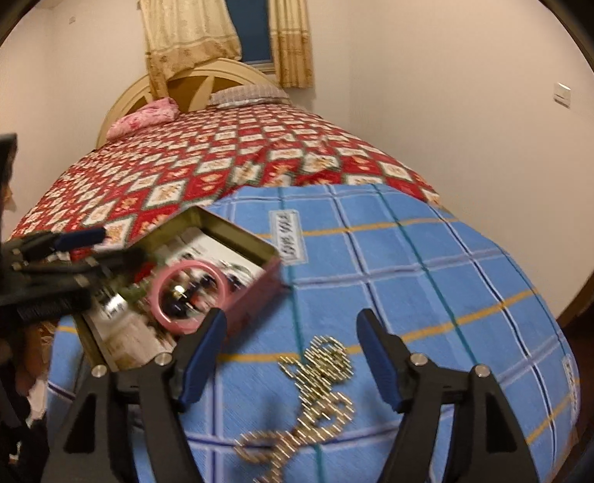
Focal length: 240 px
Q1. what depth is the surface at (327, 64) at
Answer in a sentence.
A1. The range from the camera to the surface at (327, 64) is 72 in.

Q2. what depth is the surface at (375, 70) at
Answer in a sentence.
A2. The range from the camera to the surface at (375, 70) is 60 in.

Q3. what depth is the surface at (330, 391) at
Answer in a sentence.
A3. The range from the camera to the surface at (330, 391) is 6 in.

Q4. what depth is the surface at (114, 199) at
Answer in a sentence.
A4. The range from the camera to the surface at (114, 199) is 17 in.

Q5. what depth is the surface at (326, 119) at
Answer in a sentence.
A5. The range from the camera to the surface at (326, 119) is 87 in.

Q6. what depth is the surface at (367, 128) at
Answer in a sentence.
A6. The range from the camera to the surface at (367, 128) is 77 in.

